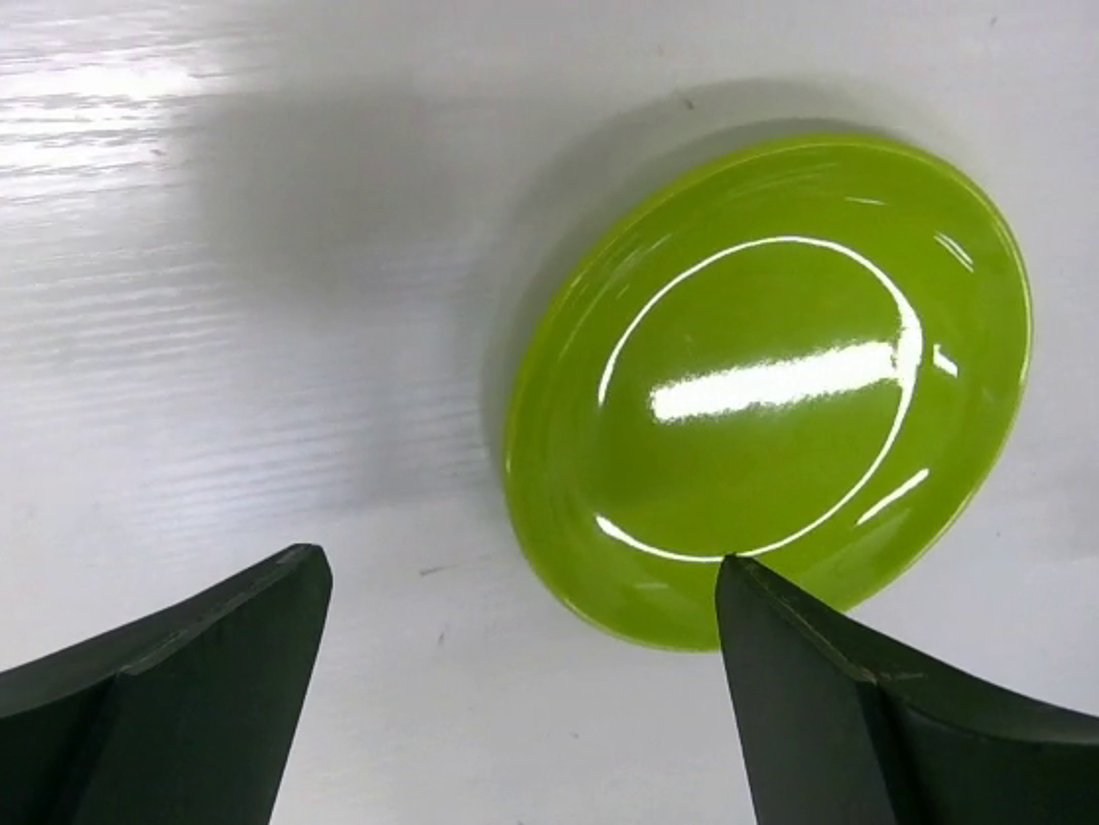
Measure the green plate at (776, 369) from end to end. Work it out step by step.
True span ~ 14.9 cm
Opposite edges: (560, 598), (973, 185)
Span in the image = sqrt((973 - 560)**2 + (598 - 185)**2) = 584 px
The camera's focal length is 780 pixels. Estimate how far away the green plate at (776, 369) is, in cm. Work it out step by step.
Depth = focal length * true span / span in the image = 780 * 14.9 / 584 = 19.9 cm
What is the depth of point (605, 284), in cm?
18.2
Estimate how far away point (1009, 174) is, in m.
0.203
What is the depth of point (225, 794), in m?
0.107
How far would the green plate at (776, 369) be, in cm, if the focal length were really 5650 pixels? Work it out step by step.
Depth = focal length * true span / span in the image = 5650 * 14.9 / 584 = 144.2 cm
